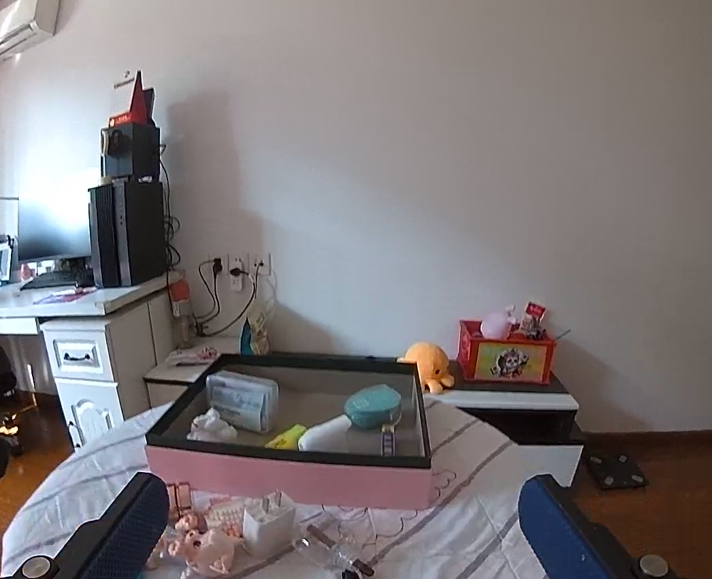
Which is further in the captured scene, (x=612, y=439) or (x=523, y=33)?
(x=612, y=439)

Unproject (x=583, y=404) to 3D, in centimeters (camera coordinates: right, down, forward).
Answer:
(100.7, 46.7, 159.9)

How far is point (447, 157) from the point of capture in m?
1.477

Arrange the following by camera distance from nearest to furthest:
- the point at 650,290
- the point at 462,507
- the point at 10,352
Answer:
the point at 462,507
the point at 650,290
the point at 10,352

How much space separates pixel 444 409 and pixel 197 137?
1.444m

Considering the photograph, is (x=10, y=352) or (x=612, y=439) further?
(x=10, y=352)

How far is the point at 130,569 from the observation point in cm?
7.2

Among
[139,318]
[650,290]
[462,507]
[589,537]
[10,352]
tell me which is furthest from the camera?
[10,352]

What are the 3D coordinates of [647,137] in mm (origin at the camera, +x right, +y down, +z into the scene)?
(1228, -703, 1392)

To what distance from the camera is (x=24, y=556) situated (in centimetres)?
22.2

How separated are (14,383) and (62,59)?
1581mm

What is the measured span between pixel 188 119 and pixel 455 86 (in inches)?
40.60

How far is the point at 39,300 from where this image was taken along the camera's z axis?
1192mm

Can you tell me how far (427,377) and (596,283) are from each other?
84.3 centimetres

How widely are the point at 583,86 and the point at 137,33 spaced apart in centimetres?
188.2

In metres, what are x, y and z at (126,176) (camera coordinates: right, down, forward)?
(-0.782, -0.425, 1.276)

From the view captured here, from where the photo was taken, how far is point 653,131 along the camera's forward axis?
1383mm

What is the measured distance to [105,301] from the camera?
3.638 ft

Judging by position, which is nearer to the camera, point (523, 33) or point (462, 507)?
point (462, 507)

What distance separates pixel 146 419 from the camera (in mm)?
487

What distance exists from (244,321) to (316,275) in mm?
338

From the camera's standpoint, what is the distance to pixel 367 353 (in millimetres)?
1614

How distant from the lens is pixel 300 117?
1483 mm
